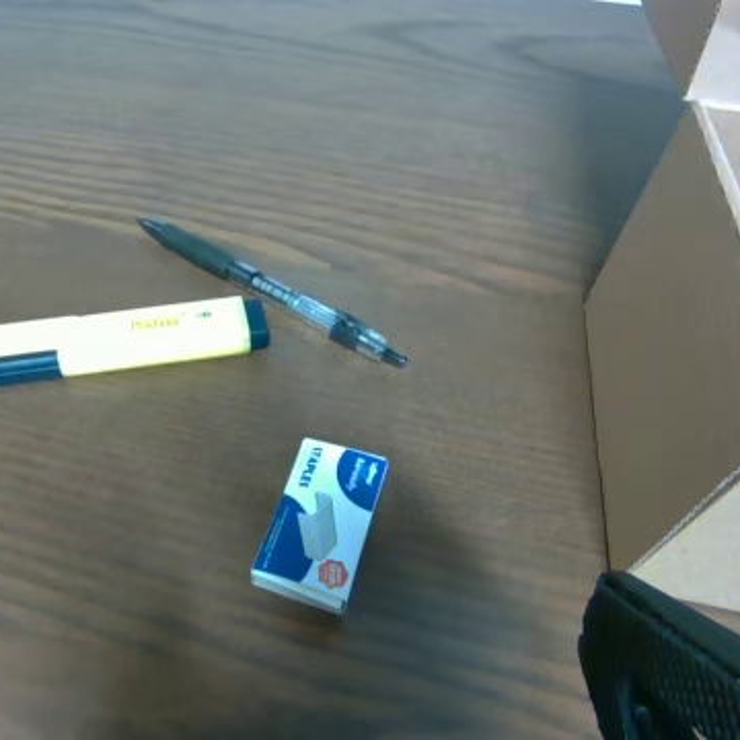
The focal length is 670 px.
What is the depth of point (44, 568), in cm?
21.8
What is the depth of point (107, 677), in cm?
19.8
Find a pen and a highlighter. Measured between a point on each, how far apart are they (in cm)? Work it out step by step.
Pen: pixel (346, 329), depth ≈ 27.9 cm
Highlighter: pixel (58, 348), depth ≈ 25.8 cm
Offset across the image ≈ 11.4 cm
Depth offset = 27.9 - 25.8 = 2.1 cm
Total distance = sqrt(offset across the image^2 + depth offset^2) = sqrt(11.4^2 + 2.1^2) = 11.6 cm
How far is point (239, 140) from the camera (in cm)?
37.4
